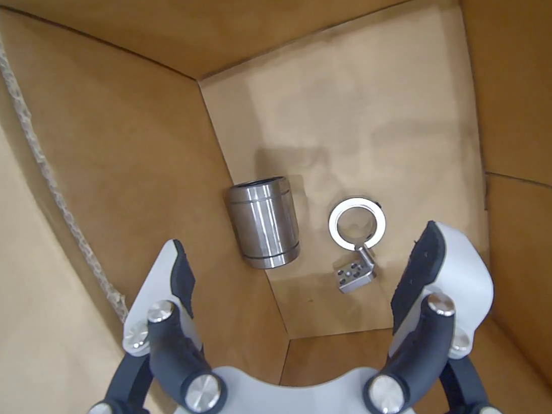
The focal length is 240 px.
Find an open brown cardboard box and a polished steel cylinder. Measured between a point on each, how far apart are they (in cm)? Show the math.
Open brown cardboard box: pixel (345, 37), depth ≈ 18.2 cm
Polished steel cylinder: pixel (263, 225), depth ≈ 18.8 cm
Gap across the image ≈ 16.1 cm
Depth gap = 18.8 - 18.2 = 0.6 cm
Total distance = sqrt(gap across the image^2 + depth gap^2) = sqrt(16.1^2 + 0.6^2) = 16.1 cm
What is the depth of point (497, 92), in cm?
15.4
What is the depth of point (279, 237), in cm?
19.4
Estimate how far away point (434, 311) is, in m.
0.07
